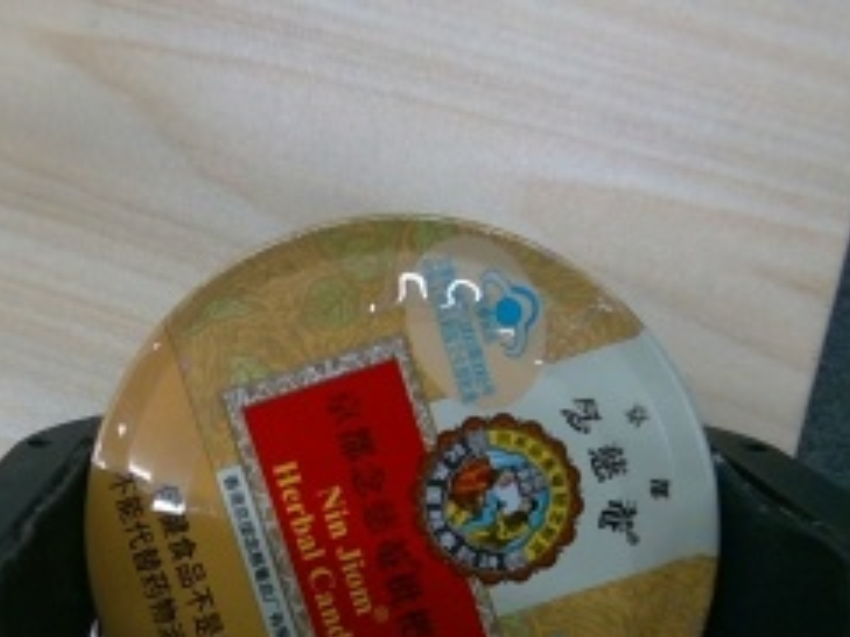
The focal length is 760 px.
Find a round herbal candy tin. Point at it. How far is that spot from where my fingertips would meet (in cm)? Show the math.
Where the fingertips would meet: pixel (377, 463), depth ≈ 11.2 cm
Round herbal candy tin: pixel (404, 533), depth ≈ 7.8 cm
Ahead = object depth − fingertip depth = 7.8 − 11.2 = -3.4 cm
Right of the fingertips ≈ 0.0 cm
Down from the fingertips ≈ 0.5 cm
Distance = √(ahead² + right² + down²) = √((-3.4)² + 0.0² + 0.5²) = 3.4 cm
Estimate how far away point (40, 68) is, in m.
0.132
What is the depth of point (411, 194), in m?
0.132
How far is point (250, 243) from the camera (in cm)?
13.2
